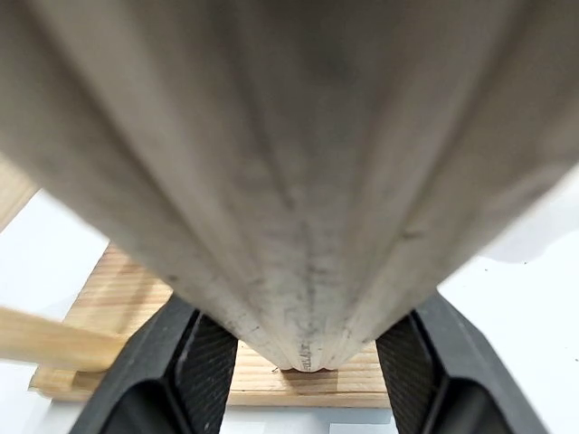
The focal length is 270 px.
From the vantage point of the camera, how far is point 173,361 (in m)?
0.06

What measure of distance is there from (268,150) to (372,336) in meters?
0.06

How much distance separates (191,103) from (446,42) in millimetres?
30

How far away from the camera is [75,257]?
0.906ft

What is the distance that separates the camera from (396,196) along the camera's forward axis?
4.2cm

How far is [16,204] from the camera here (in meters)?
0.34

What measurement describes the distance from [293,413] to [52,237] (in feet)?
1.03

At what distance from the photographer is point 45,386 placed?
0.593ft

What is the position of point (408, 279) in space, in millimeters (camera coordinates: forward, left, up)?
(56, -23, -9)

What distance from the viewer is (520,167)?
0.04 meters

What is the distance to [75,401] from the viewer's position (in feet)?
0.62

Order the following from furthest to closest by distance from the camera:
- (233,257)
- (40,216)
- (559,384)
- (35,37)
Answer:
1. (40,216)
2. (559,384)
3. (233,257)
4. (35,37)

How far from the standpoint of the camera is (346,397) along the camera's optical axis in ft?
0.49

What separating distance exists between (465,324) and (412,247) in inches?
1.15

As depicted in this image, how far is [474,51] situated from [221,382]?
8.4 cm

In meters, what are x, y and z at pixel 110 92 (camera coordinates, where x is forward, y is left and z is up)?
(0.034, 0.023, 0.017)

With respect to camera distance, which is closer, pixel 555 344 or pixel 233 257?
pixel 233 257

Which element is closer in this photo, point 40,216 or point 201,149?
point 201,149

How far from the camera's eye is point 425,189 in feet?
0.13

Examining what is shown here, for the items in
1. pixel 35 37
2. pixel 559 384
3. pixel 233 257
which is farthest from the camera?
pixel 559 384

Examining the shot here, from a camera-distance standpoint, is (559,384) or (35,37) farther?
(559,384)

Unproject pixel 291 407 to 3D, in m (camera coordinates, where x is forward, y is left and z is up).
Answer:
(0.166, 0.003, -0.105)
